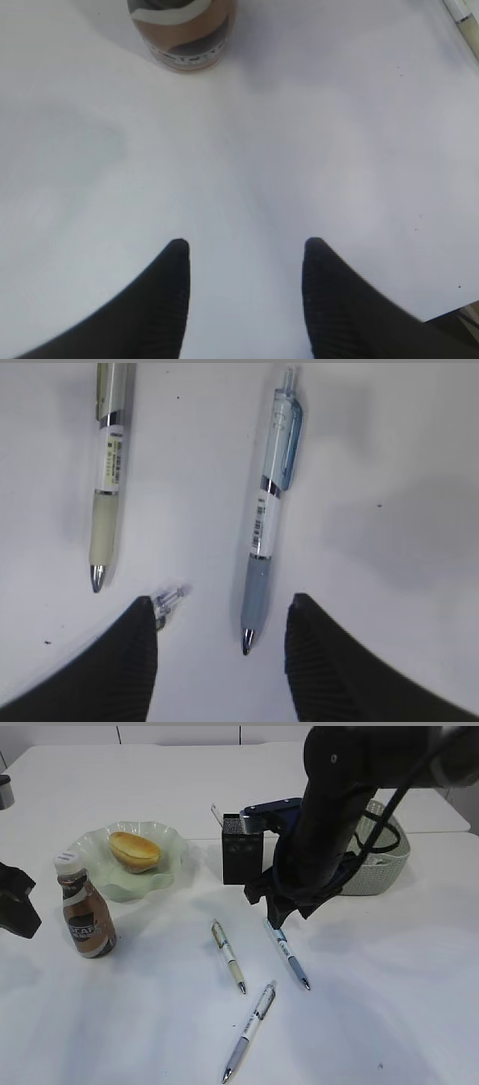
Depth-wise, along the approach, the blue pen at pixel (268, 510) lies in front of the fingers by eight centimetres.
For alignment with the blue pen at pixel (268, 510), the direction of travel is right.
